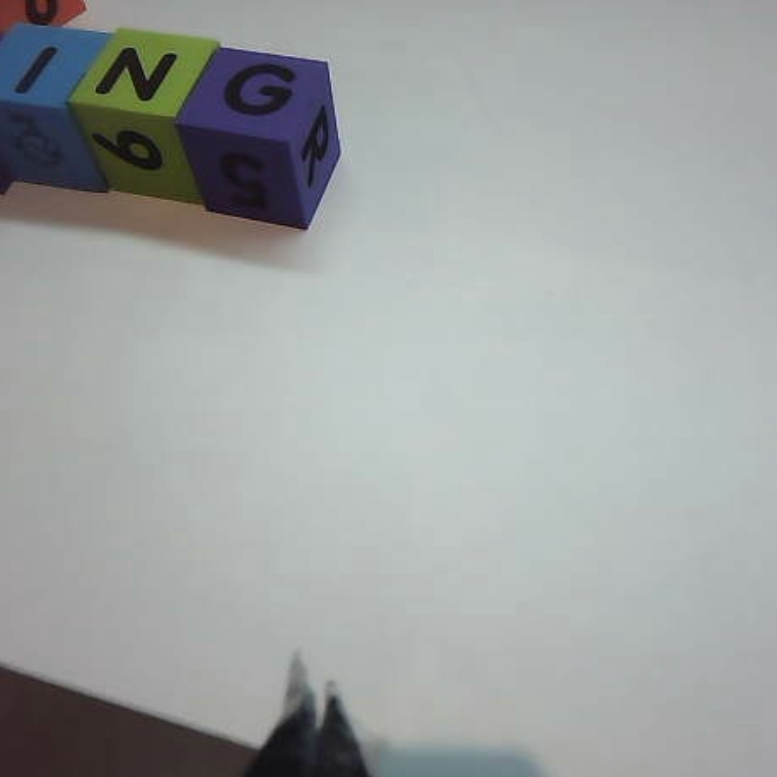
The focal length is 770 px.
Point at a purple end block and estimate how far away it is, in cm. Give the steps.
Pixel: (255, 120)
Edges: (247, 218), (270, 56)
Apparent size = sqrt((270 - 247)**2 + (218 - 56)**2) = 164 px
Physical size ~ 6.9 cm
Distance = focal length * physical size / apparent size = 770 * 6.9 / 164 = 32.4 cm
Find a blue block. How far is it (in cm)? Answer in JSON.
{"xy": [16, 94], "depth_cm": 33.2}
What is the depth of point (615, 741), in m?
0.240
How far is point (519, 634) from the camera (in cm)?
25.8
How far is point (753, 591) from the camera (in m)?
0.261
